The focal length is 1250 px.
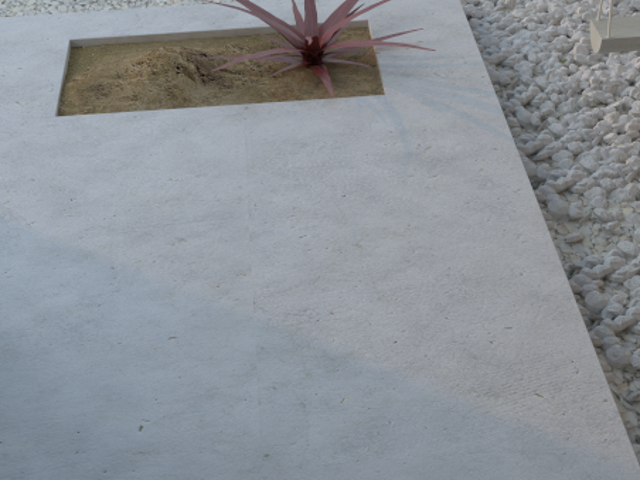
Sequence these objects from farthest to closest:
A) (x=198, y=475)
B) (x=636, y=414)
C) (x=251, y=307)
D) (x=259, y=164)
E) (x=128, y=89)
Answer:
(x=128, y=89) > (x=259, y=164) > (x=251, y=307) > (x=636, y=414) > (x=198, y=475)

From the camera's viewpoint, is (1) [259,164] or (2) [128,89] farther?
(2) [128,89]

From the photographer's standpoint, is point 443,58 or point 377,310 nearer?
point 377,310

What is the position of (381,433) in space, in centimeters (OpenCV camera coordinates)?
(13, 41, 264)

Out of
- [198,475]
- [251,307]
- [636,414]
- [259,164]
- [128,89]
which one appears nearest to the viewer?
[198,475]

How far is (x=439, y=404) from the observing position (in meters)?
2.72

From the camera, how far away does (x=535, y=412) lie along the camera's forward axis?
8.81 ft

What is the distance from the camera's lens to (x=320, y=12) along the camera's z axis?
4.45 meters

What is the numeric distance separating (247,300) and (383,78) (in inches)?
47.9

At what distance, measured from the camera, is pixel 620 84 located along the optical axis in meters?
4.11

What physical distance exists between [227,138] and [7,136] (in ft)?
2.18

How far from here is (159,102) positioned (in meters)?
3.93

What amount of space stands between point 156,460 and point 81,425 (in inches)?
8.4

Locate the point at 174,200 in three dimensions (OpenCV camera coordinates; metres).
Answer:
(-0.40, -0.11, 3.46)

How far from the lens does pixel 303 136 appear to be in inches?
147

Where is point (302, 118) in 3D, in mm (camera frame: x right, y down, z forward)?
(-54, -361, 3819)

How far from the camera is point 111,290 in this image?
3110 millimetres

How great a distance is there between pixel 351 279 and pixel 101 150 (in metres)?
0.99

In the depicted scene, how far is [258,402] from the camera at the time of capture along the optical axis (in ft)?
8.99

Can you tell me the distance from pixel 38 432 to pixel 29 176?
43.7 inches

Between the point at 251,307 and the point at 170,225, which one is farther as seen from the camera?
the point at 170,225

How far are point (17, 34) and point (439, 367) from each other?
227 cm

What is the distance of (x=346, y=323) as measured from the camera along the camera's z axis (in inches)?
117
